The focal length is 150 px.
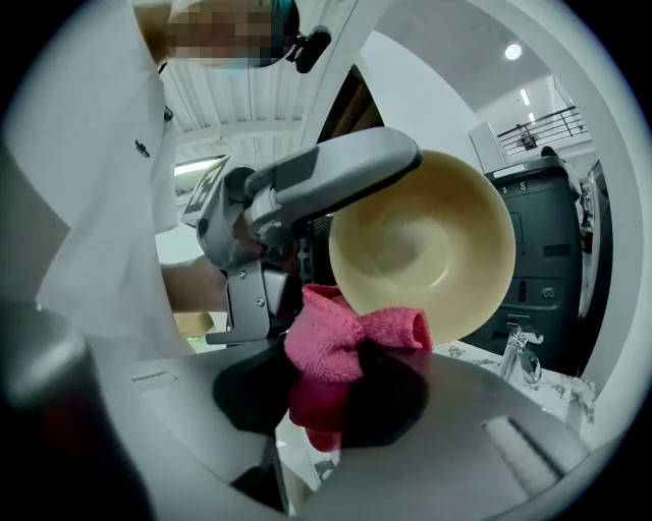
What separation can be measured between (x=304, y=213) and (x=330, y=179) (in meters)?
0.03

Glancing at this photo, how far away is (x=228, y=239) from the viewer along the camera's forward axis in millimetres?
95

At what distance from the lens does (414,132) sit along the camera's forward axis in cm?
70.7

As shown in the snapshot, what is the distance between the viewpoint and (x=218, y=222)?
0.10 m

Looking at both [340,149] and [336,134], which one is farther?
[336,134]

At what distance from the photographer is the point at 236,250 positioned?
98 mm

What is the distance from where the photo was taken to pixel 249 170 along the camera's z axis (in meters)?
0.10

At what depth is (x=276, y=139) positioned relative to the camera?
6.027 ft

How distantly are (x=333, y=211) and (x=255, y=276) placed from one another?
73 mm

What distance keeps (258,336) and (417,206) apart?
0.16 meters

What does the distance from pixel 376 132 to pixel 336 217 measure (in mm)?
61

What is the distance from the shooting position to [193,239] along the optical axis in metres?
2.24

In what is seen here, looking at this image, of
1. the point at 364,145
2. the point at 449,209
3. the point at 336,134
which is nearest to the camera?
the point at 364,145

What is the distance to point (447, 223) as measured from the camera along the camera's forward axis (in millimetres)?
109

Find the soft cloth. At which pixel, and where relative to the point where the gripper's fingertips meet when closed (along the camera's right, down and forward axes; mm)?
[332,342], offset (10, -20, -51)

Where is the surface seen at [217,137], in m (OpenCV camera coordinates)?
(-1.381, -1.549, 1.424)

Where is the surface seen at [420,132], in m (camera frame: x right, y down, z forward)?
(0.613, -0.809, 0.728)

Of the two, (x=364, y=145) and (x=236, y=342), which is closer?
(x=364, y=145)
